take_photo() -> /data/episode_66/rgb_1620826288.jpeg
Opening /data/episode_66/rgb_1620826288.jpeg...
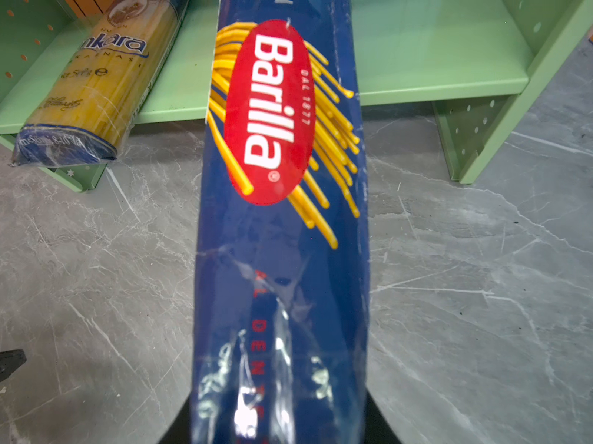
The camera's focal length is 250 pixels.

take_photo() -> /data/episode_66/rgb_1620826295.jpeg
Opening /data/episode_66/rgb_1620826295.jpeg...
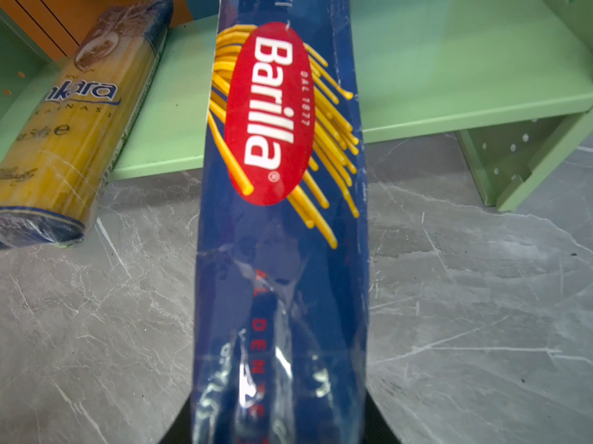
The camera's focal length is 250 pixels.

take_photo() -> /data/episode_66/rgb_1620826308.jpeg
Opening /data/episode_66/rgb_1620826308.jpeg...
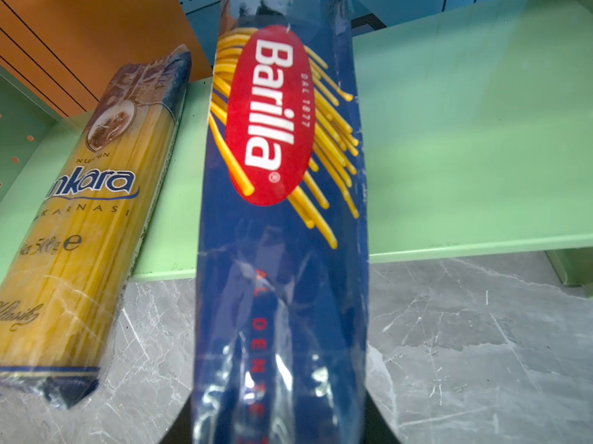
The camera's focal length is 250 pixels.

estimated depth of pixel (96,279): 0.134 metres
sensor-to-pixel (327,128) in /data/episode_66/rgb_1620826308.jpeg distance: 0.089 metres
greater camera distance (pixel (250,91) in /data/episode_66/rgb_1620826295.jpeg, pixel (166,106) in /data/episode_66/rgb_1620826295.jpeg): Pixel (166,106) in /data/episode_66/rgb_1620826295.jpeg
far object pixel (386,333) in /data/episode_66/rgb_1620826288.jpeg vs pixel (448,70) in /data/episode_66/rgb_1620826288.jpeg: Pixel (386,333) in /data/episode_66/rgb_1620826288.jpeg
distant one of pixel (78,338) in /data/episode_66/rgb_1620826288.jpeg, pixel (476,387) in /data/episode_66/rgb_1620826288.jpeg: Pixel (78,338) in /data/episode_66/rgb_1620826288.jpeg
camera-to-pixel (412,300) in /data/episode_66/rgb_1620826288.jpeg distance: 0.242 metres
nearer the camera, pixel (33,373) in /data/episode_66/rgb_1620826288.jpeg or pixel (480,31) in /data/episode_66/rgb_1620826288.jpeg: Pixel (480,31) in /data/episode_66/rgb_1620826288.jpeg
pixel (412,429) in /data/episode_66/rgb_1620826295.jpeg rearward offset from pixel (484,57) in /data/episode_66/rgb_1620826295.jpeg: 0.028 metres
